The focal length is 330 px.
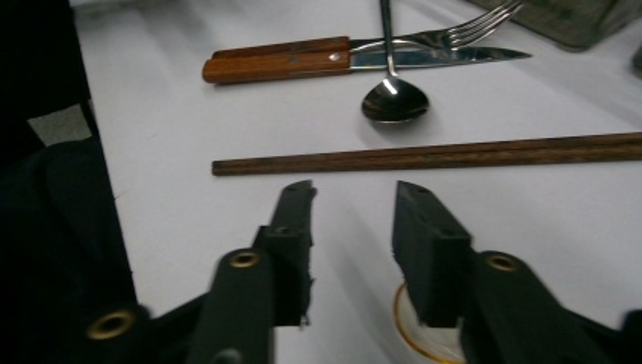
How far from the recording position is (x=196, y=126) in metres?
0.206

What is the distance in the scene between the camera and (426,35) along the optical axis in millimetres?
215

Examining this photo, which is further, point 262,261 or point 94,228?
point 94,228

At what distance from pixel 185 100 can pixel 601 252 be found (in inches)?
9.35

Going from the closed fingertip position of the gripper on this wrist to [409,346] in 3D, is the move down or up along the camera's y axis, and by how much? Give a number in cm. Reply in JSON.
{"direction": "down", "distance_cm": 5.2}

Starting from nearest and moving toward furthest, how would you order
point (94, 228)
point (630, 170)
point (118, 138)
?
point (630, 170) < point (118, 138) < point (94, 228)

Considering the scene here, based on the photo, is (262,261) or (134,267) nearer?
(262,261)

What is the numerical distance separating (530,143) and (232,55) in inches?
7.41

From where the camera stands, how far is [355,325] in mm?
124

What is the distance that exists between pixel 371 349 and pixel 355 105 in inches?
5.10

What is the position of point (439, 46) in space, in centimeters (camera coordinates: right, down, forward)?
(7.6, -8.6, 20.8)

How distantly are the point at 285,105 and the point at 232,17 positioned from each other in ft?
0.443

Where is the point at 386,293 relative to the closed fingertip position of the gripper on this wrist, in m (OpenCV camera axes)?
(0.017, 0.037, 0.017)

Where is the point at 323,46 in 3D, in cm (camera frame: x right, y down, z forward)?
(0.2, -8.9, 21.6)

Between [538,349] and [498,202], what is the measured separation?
0.108m

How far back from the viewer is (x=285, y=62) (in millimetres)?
210

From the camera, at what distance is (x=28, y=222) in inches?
10.51

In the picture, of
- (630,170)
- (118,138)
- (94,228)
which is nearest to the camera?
(630,170)

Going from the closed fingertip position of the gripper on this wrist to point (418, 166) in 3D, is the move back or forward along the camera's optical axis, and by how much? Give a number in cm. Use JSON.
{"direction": "forward", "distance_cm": 4.8}

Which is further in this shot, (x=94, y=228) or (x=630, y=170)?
(x=94, y=228)

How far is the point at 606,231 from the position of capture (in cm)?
13.0

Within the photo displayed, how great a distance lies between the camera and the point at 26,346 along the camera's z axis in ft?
0.703

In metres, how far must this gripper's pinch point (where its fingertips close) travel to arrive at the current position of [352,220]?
0.040

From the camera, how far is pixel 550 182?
0.145 m

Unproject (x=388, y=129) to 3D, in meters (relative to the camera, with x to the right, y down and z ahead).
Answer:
(0.037, -0.028, 0.179)

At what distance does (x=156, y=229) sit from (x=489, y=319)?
156 mm

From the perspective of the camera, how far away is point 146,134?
210 millimetres
